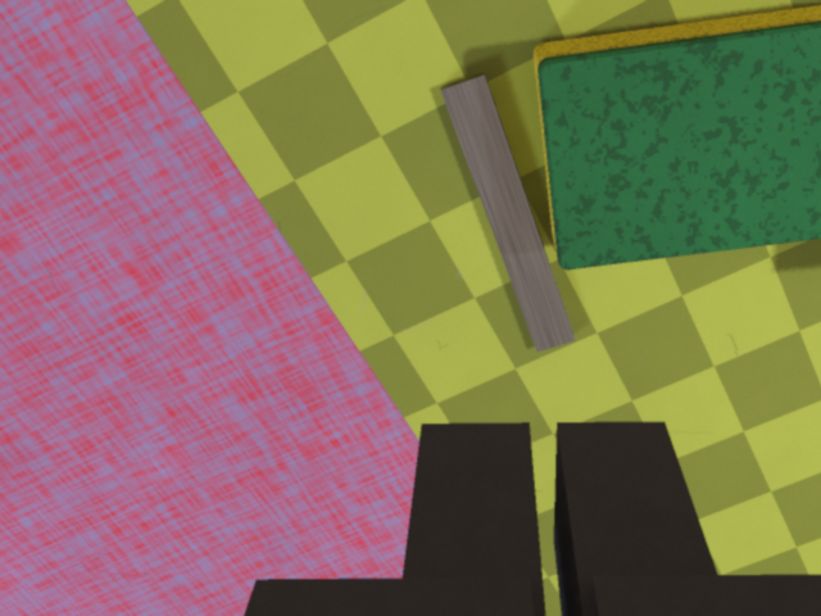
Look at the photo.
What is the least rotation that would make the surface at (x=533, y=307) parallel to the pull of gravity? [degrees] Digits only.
90
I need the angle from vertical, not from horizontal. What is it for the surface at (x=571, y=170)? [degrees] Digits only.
90
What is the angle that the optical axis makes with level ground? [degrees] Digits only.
62
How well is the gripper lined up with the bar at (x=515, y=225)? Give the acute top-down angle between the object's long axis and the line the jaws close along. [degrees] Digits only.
72
